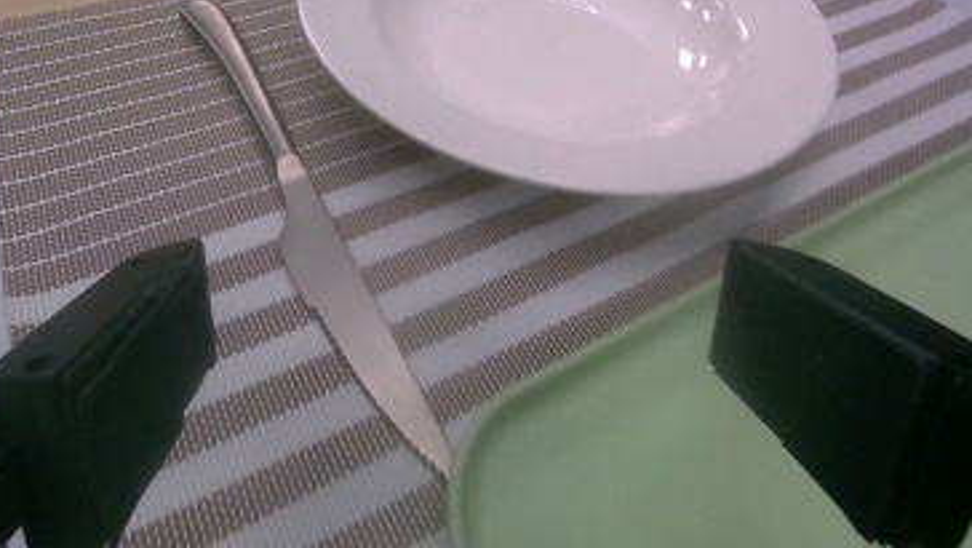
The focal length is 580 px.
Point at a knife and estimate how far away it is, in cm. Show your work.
Position in the image: (335, 279)
Opposite edges: (284, 254), (336, 227)
Apparent span = √((336 - 284)² + (254 - 227)²) = 59 px
Real span ≈ 2.0 cm
Distance = focal length × real span / apparent span = 580 × 2.0 / 59 = 19.7 cm
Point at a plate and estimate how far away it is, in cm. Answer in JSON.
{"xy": [562, 33], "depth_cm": 26.7}
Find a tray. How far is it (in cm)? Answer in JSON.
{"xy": [706, 455], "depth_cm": 15.9}
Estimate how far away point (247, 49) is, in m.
0.24
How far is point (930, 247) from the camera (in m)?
0.21
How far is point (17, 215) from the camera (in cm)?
19.4
